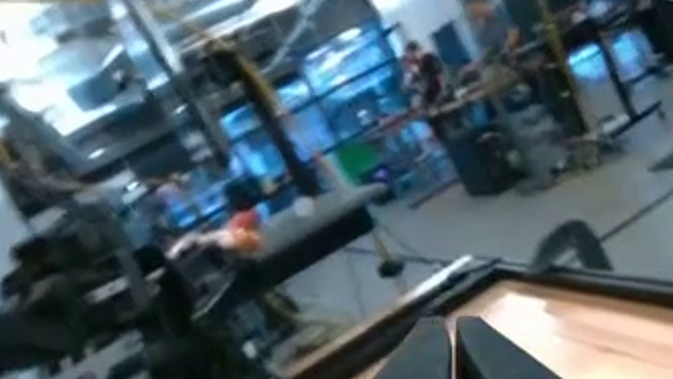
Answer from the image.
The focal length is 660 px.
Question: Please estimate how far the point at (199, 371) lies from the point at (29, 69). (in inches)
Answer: Approximately 178.9 inches.

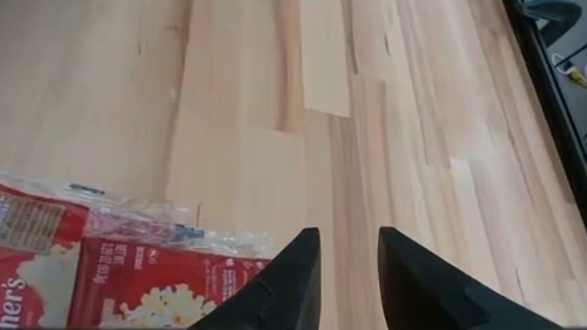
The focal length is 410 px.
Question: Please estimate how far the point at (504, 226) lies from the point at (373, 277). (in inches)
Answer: Approximately 5.7 inches.

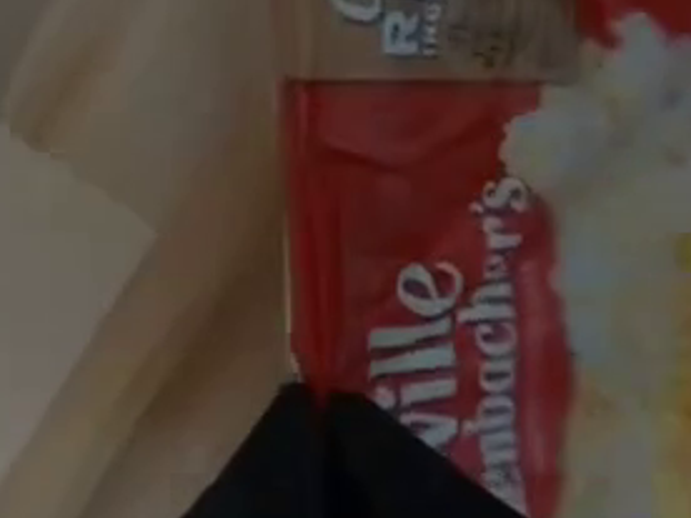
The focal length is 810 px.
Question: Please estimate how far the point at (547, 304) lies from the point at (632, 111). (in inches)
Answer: Approximately 1.3 inches.

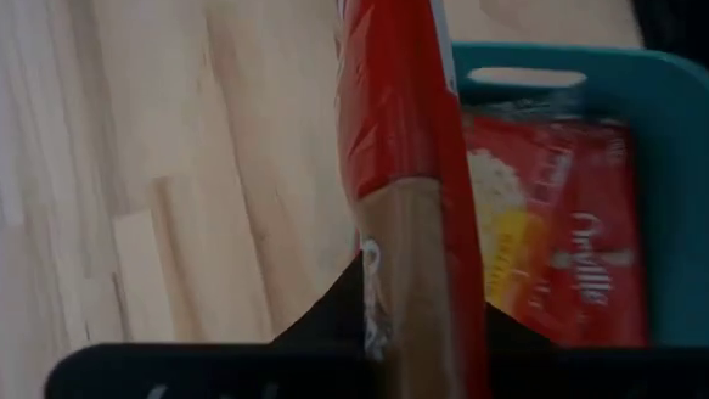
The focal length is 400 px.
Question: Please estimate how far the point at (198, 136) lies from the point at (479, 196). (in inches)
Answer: Approximately 10.1 inches.

